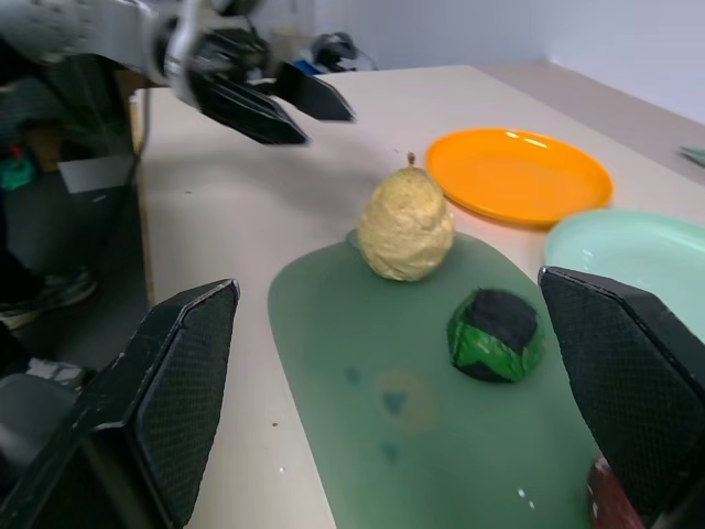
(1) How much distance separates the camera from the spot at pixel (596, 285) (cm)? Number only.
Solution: 8.0
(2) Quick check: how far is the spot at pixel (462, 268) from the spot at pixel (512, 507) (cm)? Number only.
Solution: 18.9
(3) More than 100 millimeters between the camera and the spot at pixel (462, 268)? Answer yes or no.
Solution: Yes
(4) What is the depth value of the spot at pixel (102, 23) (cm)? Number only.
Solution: 28.3
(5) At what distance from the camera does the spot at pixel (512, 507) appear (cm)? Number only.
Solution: 22.2
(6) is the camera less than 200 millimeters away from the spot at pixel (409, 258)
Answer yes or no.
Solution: No
